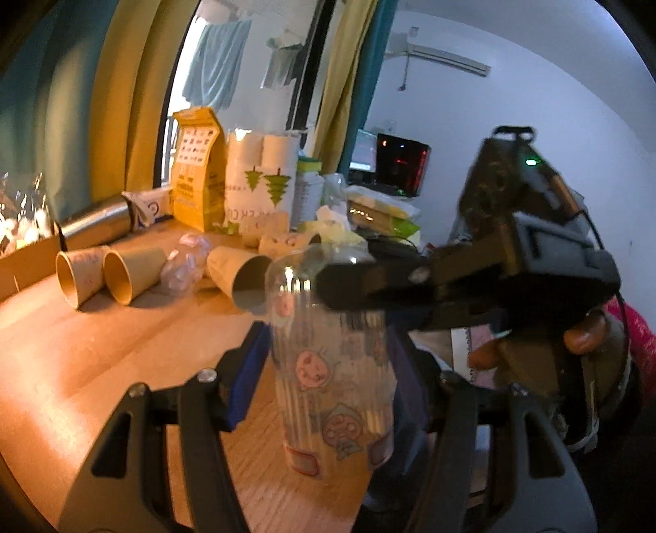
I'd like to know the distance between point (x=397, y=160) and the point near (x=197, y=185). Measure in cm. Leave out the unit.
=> 207.2
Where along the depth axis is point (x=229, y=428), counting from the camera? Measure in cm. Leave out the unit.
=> 6.3
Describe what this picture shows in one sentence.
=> Two gripper jaws close around a clear container with cartoon stickers at a table cluttered with paper cups and packages, while a hand holds another dark device on the right.
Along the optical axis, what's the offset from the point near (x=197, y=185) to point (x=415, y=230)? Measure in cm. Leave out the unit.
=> 18.0
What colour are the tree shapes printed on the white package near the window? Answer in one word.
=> Green
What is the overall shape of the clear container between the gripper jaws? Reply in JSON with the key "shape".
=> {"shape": "cylindrical"}
